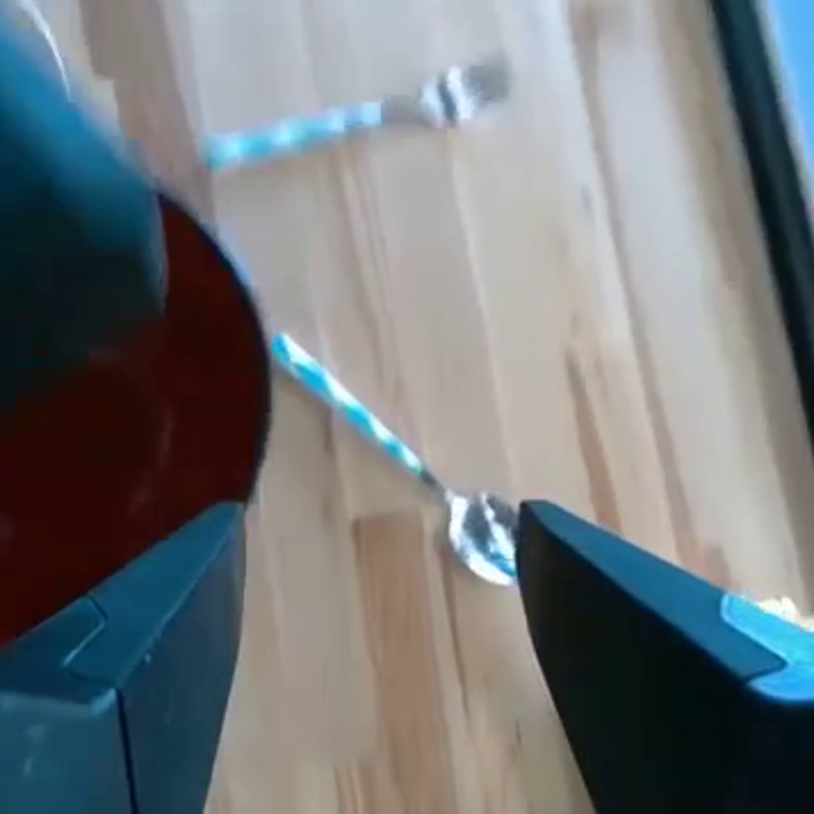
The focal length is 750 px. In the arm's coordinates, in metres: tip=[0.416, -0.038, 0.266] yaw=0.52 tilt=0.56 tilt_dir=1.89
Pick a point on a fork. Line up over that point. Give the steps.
Fork: at (468, 87)
Going straight down, the gripper lands at: (276, 540)
Offset right in the picture ~ 0.107 m
Offset up in the picture ~ 0.257 m
Picture right, in the arm's axes = (cos(yaw), sin(yaw)) = (cos(0.52), sin(0.52)) = (0.868, 0.497)
Picture up, in the arm's axes = (-sin(yaw), cos(yaw)) = (-0.497, 0.868)
Move = offset right * picture right + offset up * picture up = 0.107 * (0.868, 0.497) + 0.257 * (-0.497, 0.868) = (-0.035, 0.276) m
Target = tip + move = (0.416, -0.038) + (-0.035, 0.276) = (0.381, 0.238) m
Length of the move = sqrt((-0.035)**2 + 0.276**2) = 0.278 m
Lined up already (within 0.02 m)? 0.278 >= 0.02, so no
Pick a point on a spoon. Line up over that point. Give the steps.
Spoon: at (477, 514)
Going straight down, the gripper lands at: (276, 540)
Offset right in the picture ~ 0.105 m
Offset up in the picture ~ 0.014 m
Picture right, in the arm's axes = (cos(yaw), sin(yaw)) = (cos(0.52), sin(0.52)) = (0.868, 0.497)
Picture up, in the arm's axes = (-sin(yaw), cos(yaw)) = (-0.497, 0.868)
Move = offset right * picture right + offset up * picture up = 0.105 * (0.868, 0.497) + 0.014 * (-0.497, 0.868) = (0.084, 0.064) m
Target = tip + move = (0.416, -0.038) + (0.084, 0.064) = (0.500, 0.026) m
Length of the move = sqrt(0.084**2 + 0.064**2) = 0.106 m
Lined up already (within 0.02 m)? 0.106 >= 0.02, so no
